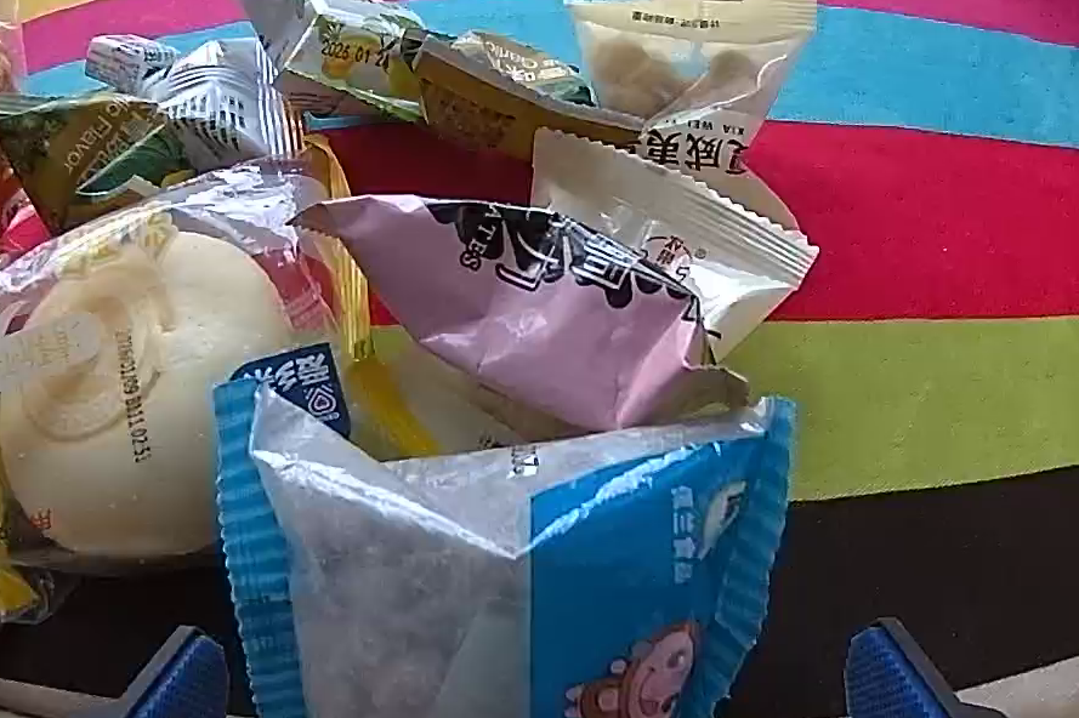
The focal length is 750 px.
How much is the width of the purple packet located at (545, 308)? Approx. 3 cm
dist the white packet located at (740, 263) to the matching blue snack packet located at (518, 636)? Approx. 9 cm
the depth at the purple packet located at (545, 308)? Approx. 12 cm
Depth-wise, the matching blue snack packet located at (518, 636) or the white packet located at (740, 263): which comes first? The matching blue snack packet
